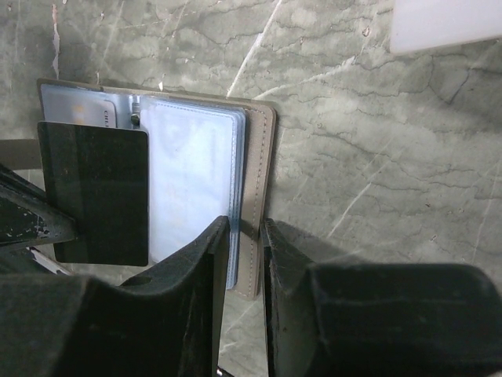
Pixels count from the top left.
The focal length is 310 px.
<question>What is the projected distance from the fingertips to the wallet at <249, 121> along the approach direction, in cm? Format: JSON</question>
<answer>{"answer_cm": 2.9}</answer>
